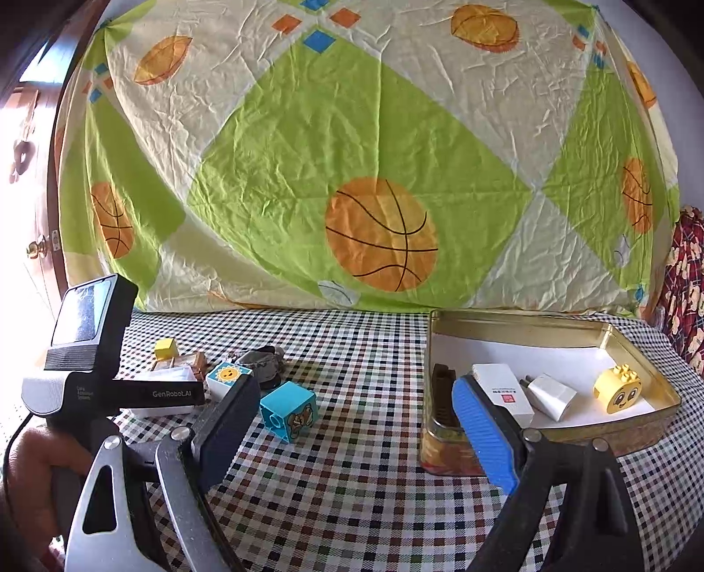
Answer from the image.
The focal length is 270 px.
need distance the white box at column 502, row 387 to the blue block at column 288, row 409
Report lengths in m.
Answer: roughly 0.181 m
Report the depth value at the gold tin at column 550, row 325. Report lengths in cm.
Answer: It's about 28.9 cm away.
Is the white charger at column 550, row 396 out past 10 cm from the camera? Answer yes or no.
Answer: yes
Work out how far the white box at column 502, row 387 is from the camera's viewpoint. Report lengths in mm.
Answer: Close to 204 mm.
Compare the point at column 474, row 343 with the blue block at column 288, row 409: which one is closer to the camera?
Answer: The blue block at column 288, row 409 is in front.
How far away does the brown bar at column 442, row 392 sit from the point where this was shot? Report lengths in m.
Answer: The brown bar at column 442, row 392 sits about 0.222 m away.
